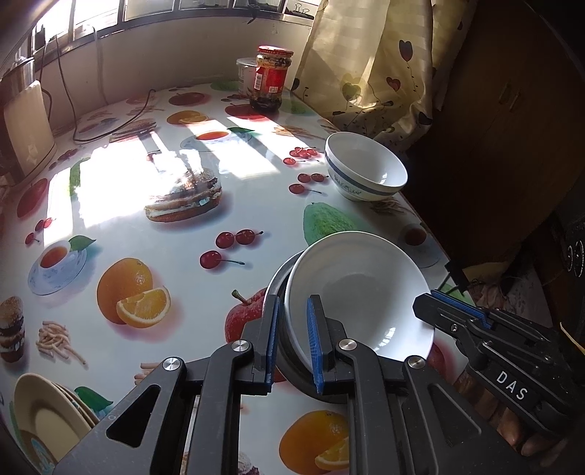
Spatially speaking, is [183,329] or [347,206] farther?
[347,206]

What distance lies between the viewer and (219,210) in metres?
0.23

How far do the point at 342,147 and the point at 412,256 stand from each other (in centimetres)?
17.0

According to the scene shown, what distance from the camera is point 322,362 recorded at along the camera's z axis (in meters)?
0.07

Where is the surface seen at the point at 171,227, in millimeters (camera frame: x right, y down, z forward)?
(-124, -19, 210)

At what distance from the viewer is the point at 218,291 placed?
0.19 metres

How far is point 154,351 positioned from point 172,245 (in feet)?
0.34

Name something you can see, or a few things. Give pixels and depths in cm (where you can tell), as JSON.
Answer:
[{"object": "curtain", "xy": [369, 65], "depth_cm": 38.6}, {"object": "metal bowl", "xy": [274, 288]}, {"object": "blue-banded white bowl", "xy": [365, 168], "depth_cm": 29.1}, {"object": "red-lidded jar", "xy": [270, 76], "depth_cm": 32.6}]

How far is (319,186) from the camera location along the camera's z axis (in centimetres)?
29.0

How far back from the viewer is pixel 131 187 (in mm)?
224

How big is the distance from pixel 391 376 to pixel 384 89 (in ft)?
2.22

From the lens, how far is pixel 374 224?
275mm

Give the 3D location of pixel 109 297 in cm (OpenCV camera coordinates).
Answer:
(-16.8, 4.8, 15.5)

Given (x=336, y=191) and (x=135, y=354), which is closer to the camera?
(x=135, y=354)

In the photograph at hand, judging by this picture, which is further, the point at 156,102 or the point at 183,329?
the point at 156,102

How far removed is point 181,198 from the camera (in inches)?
9.12

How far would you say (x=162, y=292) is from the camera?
173 millimetres

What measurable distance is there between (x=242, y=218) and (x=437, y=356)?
267 millimetres
